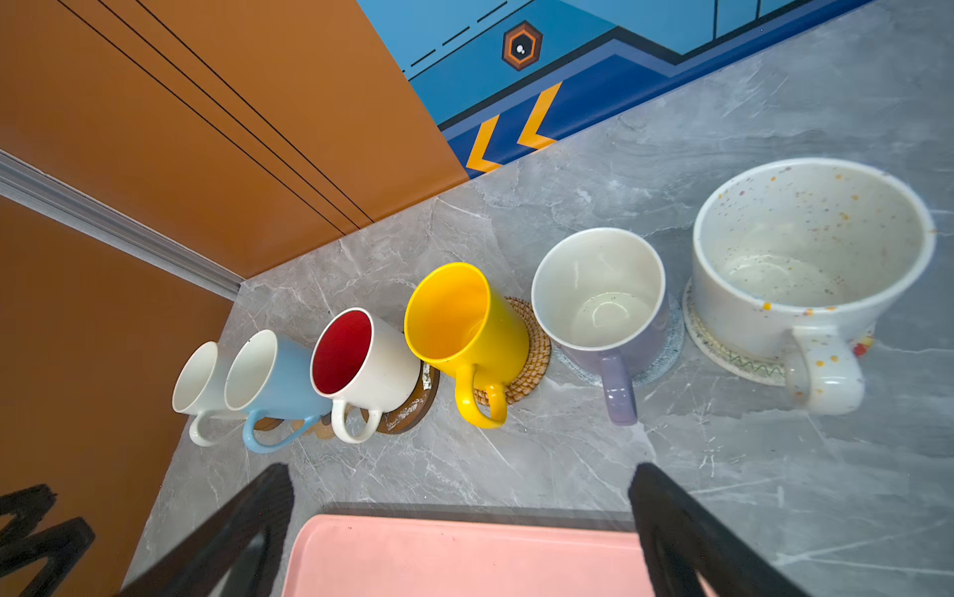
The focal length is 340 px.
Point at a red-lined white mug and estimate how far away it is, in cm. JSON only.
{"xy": [365, 367], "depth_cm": 30.5}
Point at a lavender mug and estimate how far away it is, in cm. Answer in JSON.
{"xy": [597, 293], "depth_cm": 30.2}
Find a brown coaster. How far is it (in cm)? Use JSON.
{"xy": [521, 386], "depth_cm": 31.3}
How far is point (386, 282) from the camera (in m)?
0.490
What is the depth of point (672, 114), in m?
0.368
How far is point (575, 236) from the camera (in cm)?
25.2
